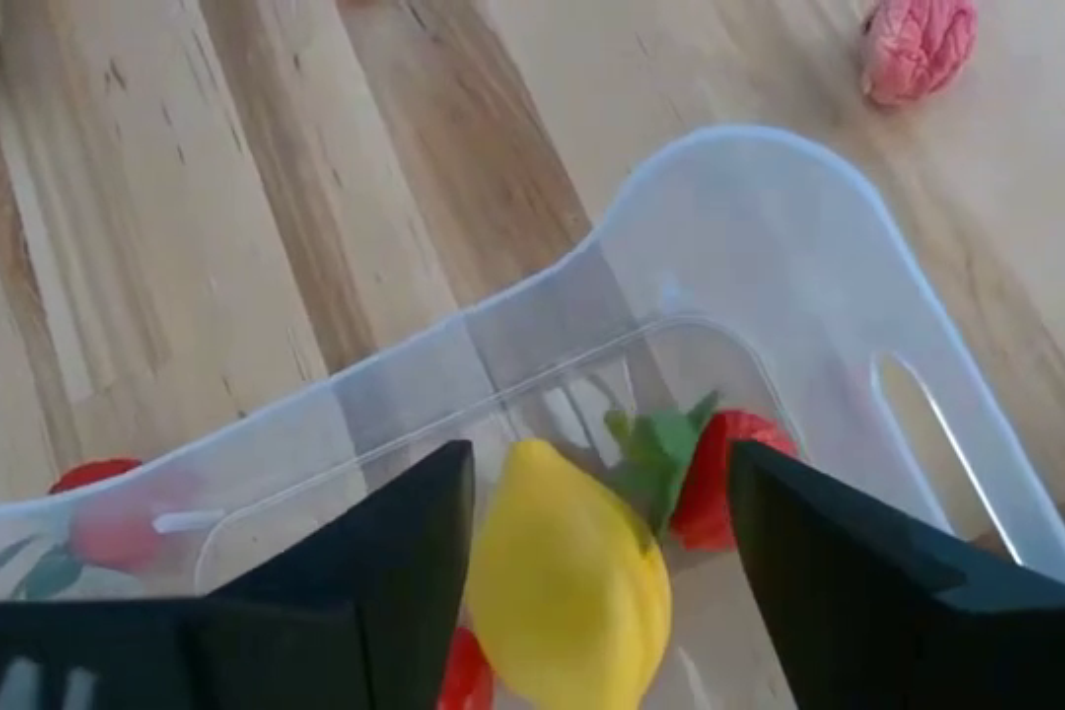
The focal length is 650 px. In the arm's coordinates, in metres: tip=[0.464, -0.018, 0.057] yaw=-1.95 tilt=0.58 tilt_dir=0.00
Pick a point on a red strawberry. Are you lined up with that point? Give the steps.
Red strawberry: pixel (701, 525)
Where the gripper would land: (640, 468)
Error right in the image ≈ 0.014 m
Error up in the image ≈ -0.012 m
Image right, in the arm's axes = (cos(yaw), sin(yaw)) = (cos(-1.95), sin(-1.95)) = (-0.370, -0.929)
Image up, in the arm's axes = (-sin(yaw), cos(yaw)) = (0.929, -0.370)
Move = error right × image right + error up × image up = 0.014 × (-0.370, -0.929) + (-0.012) × (0.929, -0.370) = (-0.016, -0.009) m
Goal = tip + move = (0.464, -0.018) + (-0.016, -0.009) = (0.448, -0.027) m
Length of the move = √((-0.016)² + (-0.009)²) = 0.018 m
Lined up (within 0.02 m)? 0.018 < 0.02, so yes
